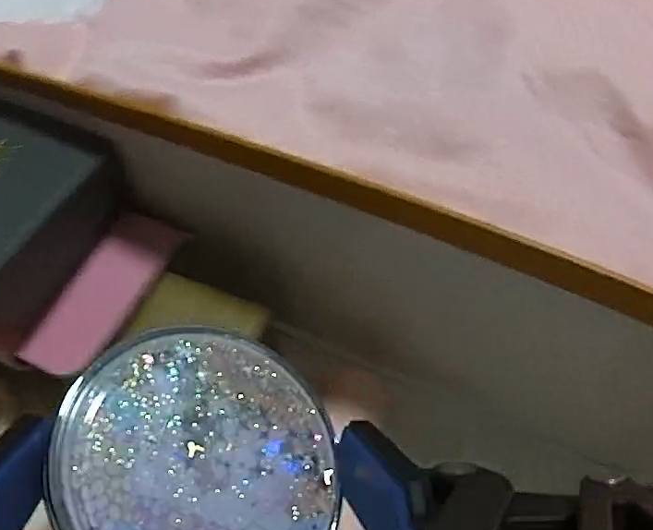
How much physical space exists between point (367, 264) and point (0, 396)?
0.475 feet

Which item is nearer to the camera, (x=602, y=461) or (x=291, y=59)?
(x=602, y=461)

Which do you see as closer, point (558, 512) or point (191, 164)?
point (558, 512)

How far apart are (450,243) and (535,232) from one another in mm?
96

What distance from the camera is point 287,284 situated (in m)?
0.258

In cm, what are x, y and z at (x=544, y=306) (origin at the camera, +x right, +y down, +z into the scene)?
(6.2, 1.1, 19.2)

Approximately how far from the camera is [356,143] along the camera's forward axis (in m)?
0.295

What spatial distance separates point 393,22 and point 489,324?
0.562ft

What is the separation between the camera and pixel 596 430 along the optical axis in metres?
0.227

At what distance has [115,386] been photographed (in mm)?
139

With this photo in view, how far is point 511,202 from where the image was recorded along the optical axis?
0.278 m

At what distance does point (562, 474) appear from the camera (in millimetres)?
248

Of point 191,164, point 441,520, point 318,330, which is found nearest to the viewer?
point 441,520

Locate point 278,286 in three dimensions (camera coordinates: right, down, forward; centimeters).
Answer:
(-1.8, 0.8, 26.2)

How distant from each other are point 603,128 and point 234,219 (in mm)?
188

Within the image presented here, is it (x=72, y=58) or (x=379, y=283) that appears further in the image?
(x=72, y=58)

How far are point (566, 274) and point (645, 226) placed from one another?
0.145 metres

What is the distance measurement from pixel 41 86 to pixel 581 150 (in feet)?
0.761

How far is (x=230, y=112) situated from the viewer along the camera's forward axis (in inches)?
11.75

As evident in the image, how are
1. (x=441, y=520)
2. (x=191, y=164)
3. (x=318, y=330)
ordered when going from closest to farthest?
(x=441, y=520) → (x=191, y=164) → (x=318, y=330)

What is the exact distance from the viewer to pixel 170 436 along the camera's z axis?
0.138 m

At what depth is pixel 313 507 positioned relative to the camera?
5.41 inches

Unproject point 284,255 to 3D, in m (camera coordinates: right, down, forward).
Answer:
(-0.015, -0.003, 0.243)
